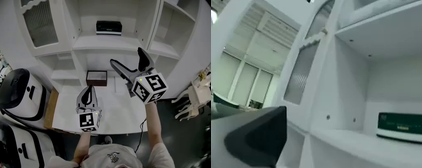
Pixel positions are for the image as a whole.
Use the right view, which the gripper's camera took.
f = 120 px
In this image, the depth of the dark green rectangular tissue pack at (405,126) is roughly 0.27 m.
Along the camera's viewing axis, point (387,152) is 0.20 m out.
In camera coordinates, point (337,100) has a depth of 0.41 m.
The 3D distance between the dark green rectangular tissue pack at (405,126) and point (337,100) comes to 0.22 m.
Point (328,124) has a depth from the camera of 0.39 m.
